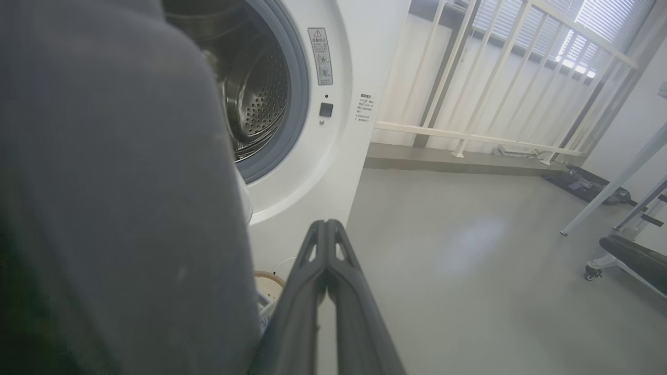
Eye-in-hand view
Q: Tell me whether the white railing at pixel (495, 78) is closer to the camera than the surface at (570, 294).
A) Yes
B) No
A: B)
Q: What is the depth value of the surface at (369, 104)?
A) 6.4 feet
B) 3.0 feet
C) 0.7 feet
D) 1.4 feet
A: D)
Q: What depth would a depth sensor at the camera report for the surface at (522, 99)?
A) 5.5 feet
B) 10.2 feet
A: A)
Q: i need the depth for the surface at (518, 37)
A) 4.6 feet
B) 2.3 feet
A: A)
